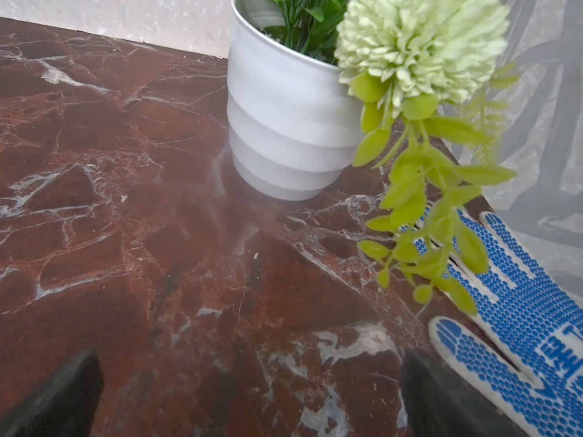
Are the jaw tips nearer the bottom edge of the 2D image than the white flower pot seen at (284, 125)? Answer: Yes.
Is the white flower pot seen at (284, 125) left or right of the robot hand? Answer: For the white flower pot seen at (284, 125), it's right.
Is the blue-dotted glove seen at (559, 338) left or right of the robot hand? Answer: For the blue-dotted glove seen at (559, 338), it's right.
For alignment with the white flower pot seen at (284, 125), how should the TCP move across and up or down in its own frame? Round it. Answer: The alignment correction needed for the white flower pot seen at (284, 125) in the gripper's frame is 2 cm to the right and 3 cm up.
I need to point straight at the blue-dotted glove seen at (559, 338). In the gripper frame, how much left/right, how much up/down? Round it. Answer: The sideways and vertical offset from the gripper's axis to the blue-dotted glove seen at (559, 338) is 21 cm to the right and 9 cm down.
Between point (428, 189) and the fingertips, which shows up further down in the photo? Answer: In the photo, the fingertips appear further down.
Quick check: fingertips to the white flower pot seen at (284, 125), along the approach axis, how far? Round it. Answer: It's 12 cm.
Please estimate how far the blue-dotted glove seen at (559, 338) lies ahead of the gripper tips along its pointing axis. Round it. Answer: Around 8 cm to go.
